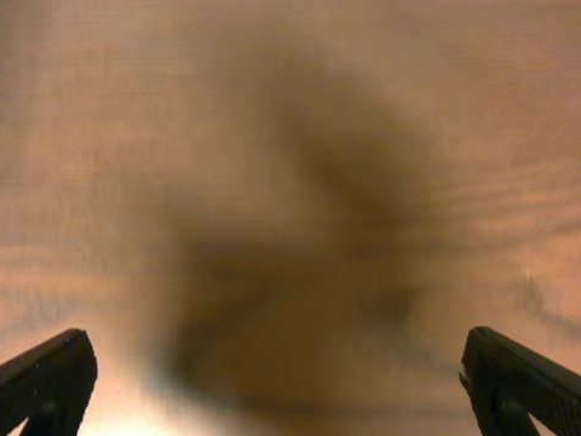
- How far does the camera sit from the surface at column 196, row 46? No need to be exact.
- about 22 cm
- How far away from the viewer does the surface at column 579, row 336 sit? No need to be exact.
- about 19 cm
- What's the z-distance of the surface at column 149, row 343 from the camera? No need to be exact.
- about 17 cm
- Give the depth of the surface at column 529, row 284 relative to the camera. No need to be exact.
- about 20 cm
